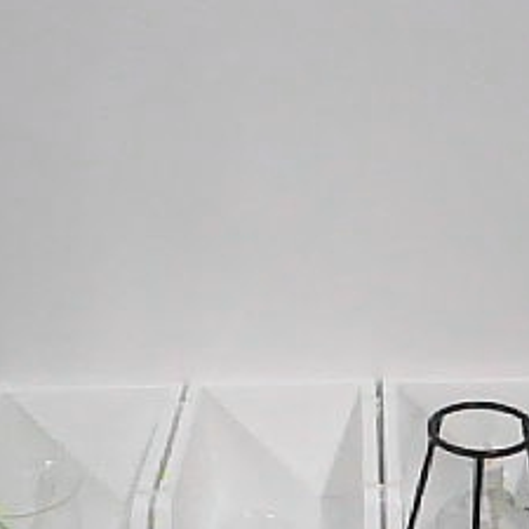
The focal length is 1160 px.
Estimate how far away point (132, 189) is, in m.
0.89
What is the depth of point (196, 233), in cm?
90.5
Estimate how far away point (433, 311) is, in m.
0.94
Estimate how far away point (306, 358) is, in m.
0.96
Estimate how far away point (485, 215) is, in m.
0.91
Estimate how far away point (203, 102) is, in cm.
86.3
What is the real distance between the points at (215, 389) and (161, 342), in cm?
5.8
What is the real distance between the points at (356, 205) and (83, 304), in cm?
23.1
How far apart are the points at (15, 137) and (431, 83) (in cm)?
31.7
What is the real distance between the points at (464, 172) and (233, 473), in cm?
31.8
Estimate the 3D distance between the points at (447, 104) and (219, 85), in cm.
17.1
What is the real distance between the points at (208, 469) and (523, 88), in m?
0.40
